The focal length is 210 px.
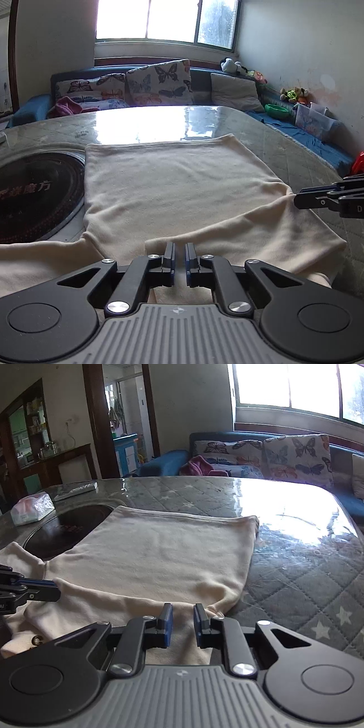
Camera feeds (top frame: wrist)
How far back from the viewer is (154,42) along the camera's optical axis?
217.8cm

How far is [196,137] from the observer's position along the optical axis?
16.61 inches

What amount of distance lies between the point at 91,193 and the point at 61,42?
1915mm

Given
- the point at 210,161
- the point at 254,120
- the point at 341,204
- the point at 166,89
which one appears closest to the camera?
the point at 341,204

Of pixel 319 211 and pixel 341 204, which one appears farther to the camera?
pixel 319 211

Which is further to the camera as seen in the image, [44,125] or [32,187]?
[44,125]

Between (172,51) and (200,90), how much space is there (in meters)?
0.888

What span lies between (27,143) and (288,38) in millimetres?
2743

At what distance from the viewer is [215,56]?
2592 mm

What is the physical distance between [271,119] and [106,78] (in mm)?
1552

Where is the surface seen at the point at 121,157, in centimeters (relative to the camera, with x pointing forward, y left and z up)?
(31.4, 9.4, 3.9)

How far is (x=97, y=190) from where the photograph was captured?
9.54 inches

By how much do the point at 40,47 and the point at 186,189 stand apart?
200.1 cm

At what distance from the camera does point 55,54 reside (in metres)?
1.342

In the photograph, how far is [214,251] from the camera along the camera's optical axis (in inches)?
7.40

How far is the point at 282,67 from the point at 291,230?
8.566 ft

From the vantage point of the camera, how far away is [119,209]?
0.717 feet

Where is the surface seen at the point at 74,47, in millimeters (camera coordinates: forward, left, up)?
(1394, 951, 1239)

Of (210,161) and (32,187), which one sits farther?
(210,161)

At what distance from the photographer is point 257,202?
0.840 feet

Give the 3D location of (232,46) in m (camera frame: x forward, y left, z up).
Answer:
(2.664, -0.777, 2.112)

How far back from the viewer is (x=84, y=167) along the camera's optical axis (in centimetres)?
28.0

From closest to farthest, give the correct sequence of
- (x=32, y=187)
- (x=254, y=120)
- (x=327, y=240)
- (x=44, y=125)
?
(x=327, y=240) → (x=32, y=187) → (x=44, y=125) → (x=254, y=120)
